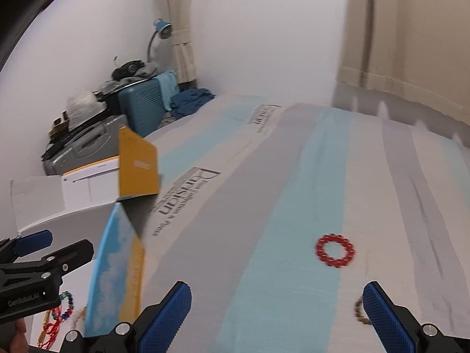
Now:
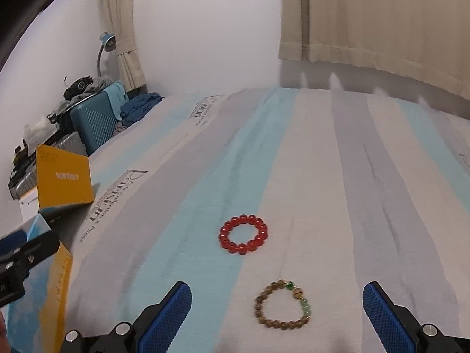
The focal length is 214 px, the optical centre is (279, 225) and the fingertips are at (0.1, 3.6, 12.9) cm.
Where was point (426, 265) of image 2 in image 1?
[458, 290]
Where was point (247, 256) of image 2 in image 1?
[342, 270]
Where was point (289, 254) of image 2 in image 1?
[372, 271]
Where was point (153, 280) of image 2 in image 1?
[259, 284]
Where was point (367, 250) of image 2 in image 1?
[422, 275]
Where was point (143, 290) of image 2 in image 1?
[249, 293]
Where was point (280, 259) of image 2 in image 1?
[367, 274]
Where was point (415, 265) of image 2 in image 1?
[451, 290]
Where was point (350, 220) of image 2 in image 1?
[409, 248]
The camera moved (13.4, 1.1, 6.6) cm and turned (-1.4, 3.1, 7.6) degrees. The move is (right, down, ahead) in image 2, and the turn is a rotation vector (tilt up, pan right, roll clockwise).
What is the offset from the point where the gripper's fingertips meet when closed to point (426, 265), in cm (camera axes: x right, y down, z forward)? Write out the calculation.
Match in image 1: (458, 290)
Lens distortion: too large to triangulate
Depth ≈ 24.9 cm
Right of the camera ≈ 20.9 cm
Down from the camera ≈ 5.7 cm
From the fingertips = (right, down, depth) - fingertips = (20.9, 5.7, 24.9) - (0.1, 3.6, 12.9) = (20.8, 2.1, 12.0) cm
If I closed now, would that point be between the fingertips? no
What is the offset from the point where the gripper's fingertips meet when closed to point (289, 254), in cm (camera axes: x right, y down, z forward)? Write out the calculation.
Match in image 1: (372, 271)
Lens distortion: too large to triangulate
Depth ≈ 27.7 cm
Right of the camera = (x - centre x) * depth / focal length = (289 - 279) * 27.7 / 214 = 1.3 cm
Down from the camera = (y - centre y) * depth / focal length = (254 - 225) * 27.7 / 214 = 3.8 cm
From the fingertips = (right, down, depth) - fingertips = (1.3, 3.8, 27.7) - (0.1, 3.6, 12.9) = (1.2, 0.2, 14.8) cm
If I closed now, would that point be between the fingertips? no
